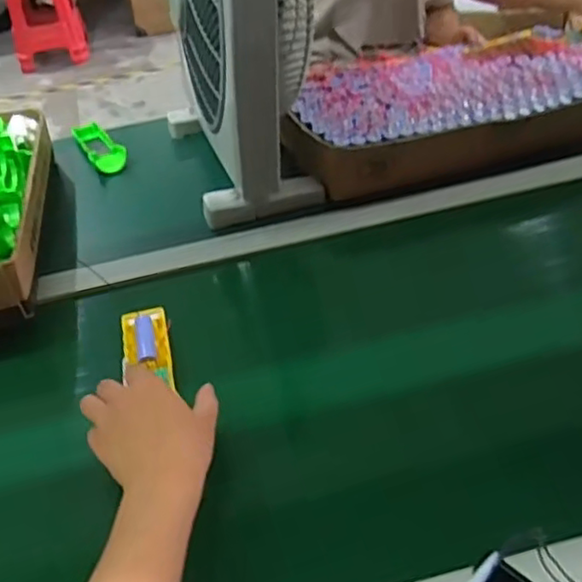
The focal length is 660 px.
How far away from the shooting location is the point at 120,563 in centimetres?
36.2

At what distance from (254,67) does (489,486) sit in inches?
26.24

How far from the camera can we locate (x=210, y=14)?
677 mm

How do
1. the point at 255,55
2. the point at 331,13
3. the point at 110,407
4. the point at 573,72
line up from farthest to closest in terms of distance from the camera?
the point at 331,13
the point at 573,72
the point at 255,55
the point at 110,407

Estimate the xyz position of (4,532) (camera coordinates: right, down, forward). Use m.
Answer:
(-0.361, 0.304, 0.788)

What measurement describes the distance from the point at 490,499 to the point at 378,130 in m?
0.547

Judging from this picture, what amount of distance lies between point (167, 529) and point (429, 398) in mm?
673

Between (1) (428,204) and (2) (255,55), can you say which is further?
(1) (428,204)

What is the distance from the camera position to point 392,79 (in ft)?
2.951

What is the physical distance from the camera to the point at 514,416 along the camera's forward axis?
0.933 m

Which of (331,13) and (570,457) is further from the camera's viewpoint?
(331,13)

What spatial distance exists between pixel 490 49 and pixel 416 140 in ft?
0.877

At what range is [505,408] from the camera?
3.078ft

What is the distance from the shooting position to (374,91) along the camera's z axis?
2.849ft

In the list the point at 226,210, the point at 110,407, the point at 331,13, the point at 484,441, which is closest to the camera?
the point at 110,407

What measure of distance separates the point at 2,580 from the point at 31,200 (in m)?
0.476

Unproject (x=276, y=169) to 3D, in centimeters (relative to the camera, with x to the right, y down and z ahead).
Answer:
(-1.8, -13.6, 74.7)

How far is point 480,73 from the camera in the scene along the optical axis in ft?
2.951

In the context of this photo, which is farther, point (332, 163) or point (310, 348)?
point (310, 348)

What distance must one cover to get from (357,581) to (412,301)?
41.3 cm

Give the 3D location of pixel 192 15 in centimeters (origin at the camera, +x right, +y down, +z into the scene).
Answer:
(-10.8, -29.9, 72.1)

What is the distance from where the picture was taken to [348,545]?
3.176ft

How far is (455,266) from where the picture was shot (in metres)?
0.921
